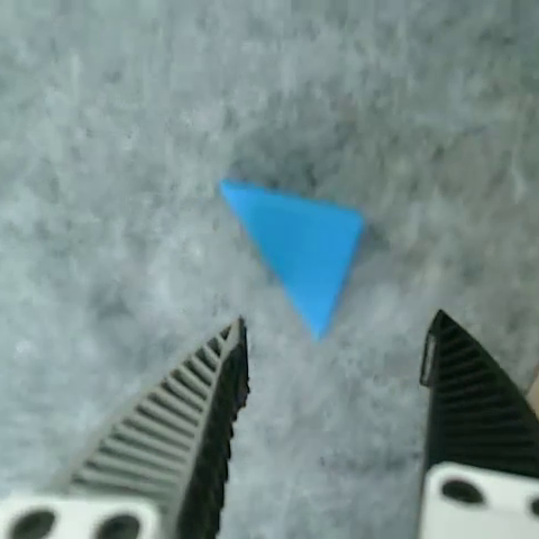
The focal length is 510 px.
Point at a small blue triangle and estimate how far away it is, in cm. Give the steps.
Position in the image: (305, 238)
Edges: (267, 262), (348, 209)
Apparent size = √((348 - 267)² + (262 - 209)²) = 97 px
Physical size ≈ 2.5 cm
Distance from the camera = focal length · physical size / apparent size = 510 · 2.5 / 97 = 13.1 cm
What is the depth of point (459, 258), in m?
0.131
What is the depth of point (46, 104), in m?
0.121
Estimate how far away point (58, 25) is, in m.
0.115
